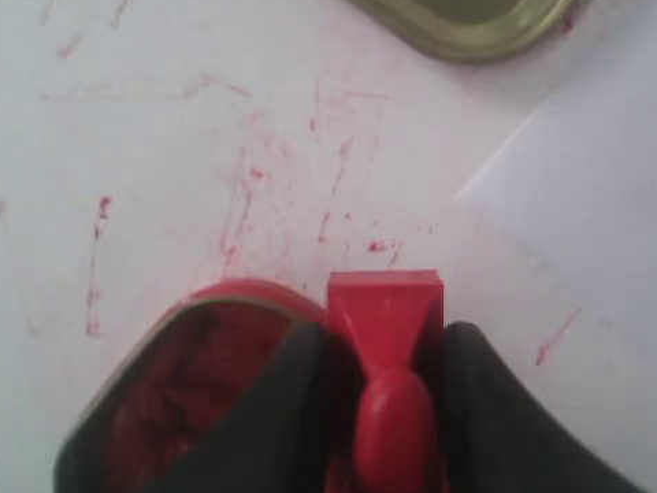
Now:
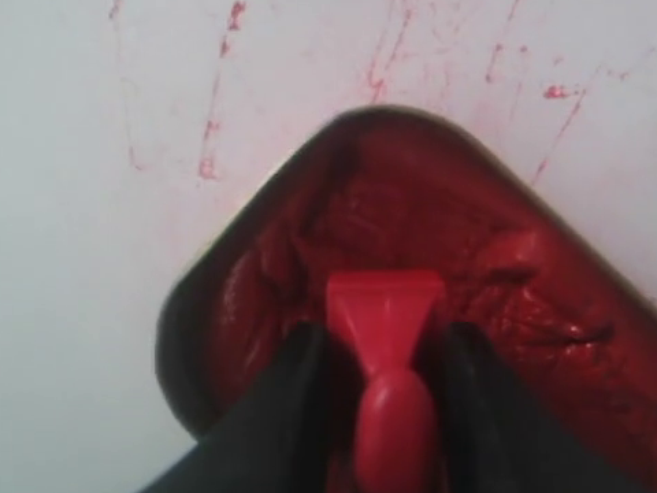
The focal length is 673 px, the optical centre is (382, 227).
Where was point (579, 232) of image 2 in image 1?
hidden
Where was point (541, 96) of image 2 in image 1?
[366, 250]
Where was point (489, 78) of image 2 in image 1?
[321, 239]
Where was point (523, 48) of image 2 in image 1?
[347, 214]
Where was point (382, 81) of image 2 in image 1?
[233, 248]
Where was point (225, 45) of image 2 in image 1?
[97, 231]
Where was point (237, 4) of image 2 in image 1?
[104, 198]
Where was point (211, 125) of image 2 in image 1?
[92, 294]
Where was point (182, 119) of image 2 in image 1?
[68, 292]
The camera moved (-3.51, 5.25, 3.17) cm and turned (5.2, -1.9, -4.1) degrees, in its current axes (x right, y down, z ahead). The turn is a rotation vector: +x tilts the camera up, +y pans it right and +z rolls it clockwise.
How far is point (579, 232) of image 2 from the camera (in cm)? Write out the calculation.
Match in image 1: hidden, so can't triangulate
Depth by eye ≈ 15.4 cm
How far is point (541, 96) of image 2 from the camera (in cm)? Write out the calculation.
Match in image 1: (366, 250)
Lens distortion: small
Without the rotation = (366, 250) rotated by (-5.2, 1.9, 4.1) degrees = (384, 311)
Shift in y = 311 − 96 = 215 px
Pixels from centre = 311 − 227 = 84 px
Depth = (focal length × move down − pixels from centre × move ahead) / shift = (673 × 5.25 − 84 × 3.17) / 215 = (3533.25 − 266.28) / 215 = 3266.97 / 215 = 15.2 cm
